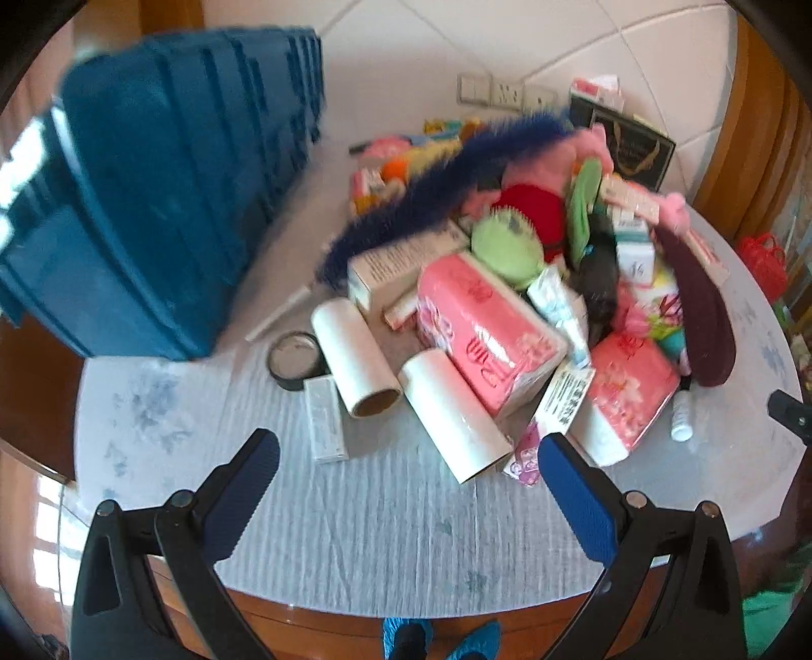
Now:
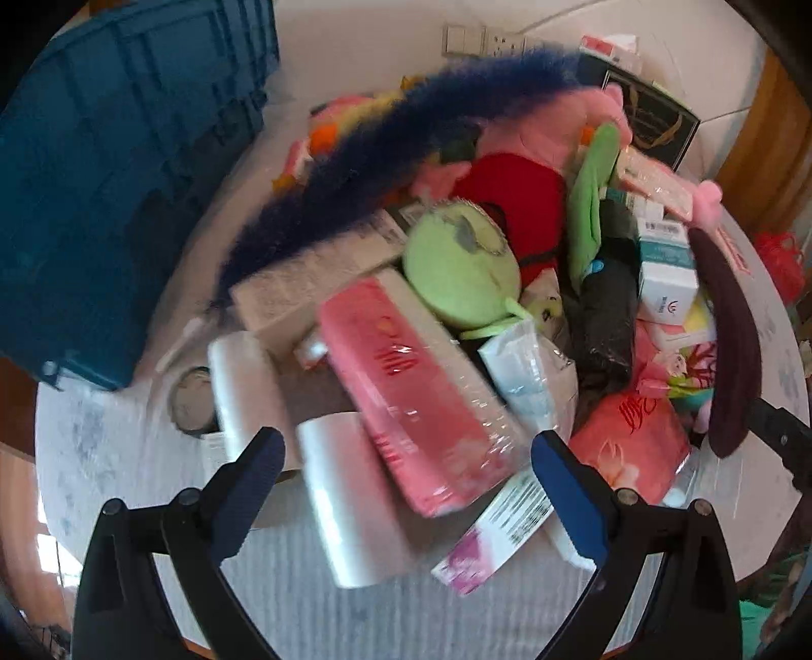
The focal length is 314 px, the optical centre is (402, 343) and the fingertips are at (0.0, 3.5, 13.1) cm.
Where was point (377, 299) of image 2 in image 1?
[462, 264]
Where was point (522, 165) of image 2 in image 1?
[536, 191]
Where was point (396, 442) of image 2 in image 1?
[483, 342]
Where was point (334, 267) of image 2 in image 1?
[422, 252]
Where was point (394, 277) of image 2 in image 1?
[467, 255]
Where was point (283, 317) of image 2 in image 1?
[394, 282]
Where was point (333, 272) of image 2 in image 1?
[421, 255]
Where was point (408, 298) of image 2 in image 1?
[479, 265]
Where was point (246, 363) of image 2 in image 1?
[351, 320]
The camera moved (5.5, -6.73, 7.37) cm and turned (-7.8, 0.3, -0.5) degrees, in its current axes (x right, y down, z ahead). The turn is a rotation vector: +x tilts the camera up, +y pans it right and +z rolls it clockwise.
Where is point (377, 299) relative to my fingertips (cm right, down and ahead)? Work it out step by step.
Same point in image 1: (462, 264)
Lens distortion: small
Corrected for the turn = (462, 264) rotated by (7.8, -0.3, 0.5) degrees = (464, 217)
Shift in x = 464 − 377 = 87 px
Pixels from centre = 464 − 402 = 62 px
Depth = (focal length × move right − pixels from centre × move ahead) ÷ shift = (314 × 5.5 − 62 × 7.37) ÷ 87 = (1727 − 456.94) ÷ 87 = 1270.06 ÷ 87 = 14.6 cm
Right of the camera = (x − centre x) × depth ÷ focal length = (377 − 402) × 14.6 ÷ 314 = -1.2 cm
Down from the camera = (y − centre y) × depth ÷ focal length = (299 − 343) × 14.6 ÷ 314 = -2.0 cm
From the fingertips = (right, down, depth) − fingertips = (-1.2, -2.0, 14.6) − (0.0, 3.5, 13.1) = (-1.2, -5.5, 1.5) cm
Between the fingers? no
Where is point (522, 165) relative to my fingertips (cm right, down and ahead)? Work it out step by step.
Same point in image 1: (536, 191)
Lens distortion: too large to triangulate
Estimated depth ≈ 16.3 cm
Right of the camera ≈ 7.5 cm
Down from the camera ≈ -11.2 cm
From the fingertips = (right, down, depth) − fingertips = (7.5, -11.2, 16.3) − (0.0, 3.5, 13.1) = (7.5, -14.7, 3.2) cm
Between the fingers? no
